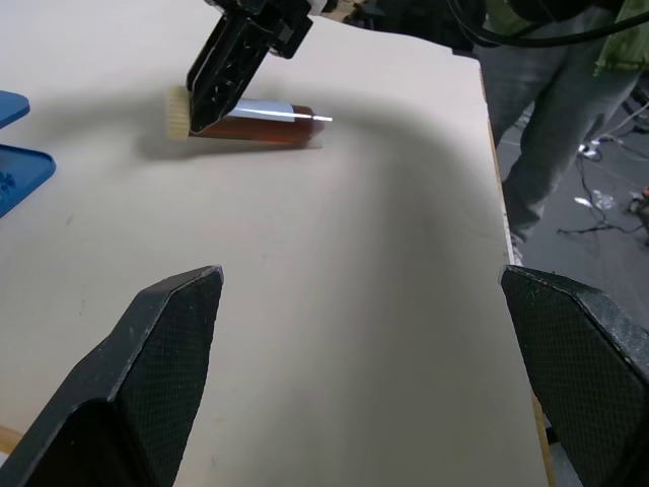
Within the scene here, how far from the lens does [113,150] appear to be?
0.856ft

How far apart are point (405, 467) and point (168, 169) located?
0.698ft

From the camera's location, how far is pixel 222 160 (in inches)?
10.55

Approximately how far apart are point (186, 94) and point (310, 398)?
7.81 inches

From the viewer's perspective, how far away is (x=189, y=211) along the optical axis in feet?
0.74

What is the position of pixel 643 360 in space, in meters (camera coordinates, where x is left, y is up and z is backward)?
(-0.049, -0.017, -0.061)

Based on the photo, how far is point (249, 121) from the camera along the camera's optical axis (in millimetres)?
268

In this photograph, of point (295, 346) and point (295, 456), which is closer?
point (295, 456)

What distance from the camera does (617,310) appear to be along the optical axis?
0.07m

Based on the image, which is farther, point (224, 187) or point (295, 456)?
point (224, 187)

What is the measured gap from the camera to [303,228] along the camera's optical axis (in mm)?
226

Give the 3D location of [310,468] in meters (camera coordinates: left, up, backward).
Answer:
(0.005, -0.074, -0.134)

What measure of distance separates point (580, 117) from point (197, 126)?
3.628ft

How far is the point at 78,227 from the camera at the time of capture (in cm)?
20.6

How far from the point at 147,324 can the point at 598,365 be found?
0.08 metres

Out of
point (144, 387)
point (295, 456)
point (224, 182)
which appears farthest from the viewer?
point (224, 182)

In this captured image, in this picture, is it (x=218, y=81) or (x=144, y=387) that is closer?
(x=144, y=387)

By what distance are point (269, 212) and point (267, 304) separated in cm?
6.9

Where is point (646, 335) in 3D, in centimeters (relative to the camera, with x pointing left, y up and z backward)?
(-5.4, -1.4, -6.6)

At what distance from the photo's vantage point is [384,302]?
193 mm

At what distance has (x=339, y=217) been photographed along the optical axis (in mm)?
238

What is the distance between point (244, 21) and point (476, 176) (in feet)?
0.62

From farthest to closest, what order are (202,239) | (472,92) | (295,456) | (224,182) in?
(472,92)
(224,182)
(202,239)
(295,456)
